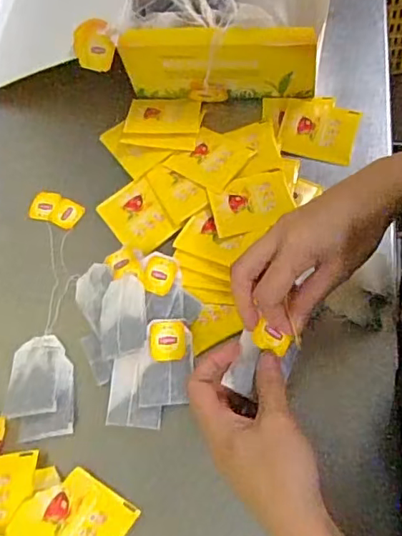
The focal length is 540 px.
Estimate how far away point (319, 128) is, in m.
0.501
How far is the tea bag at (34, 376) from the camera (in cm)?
41.8
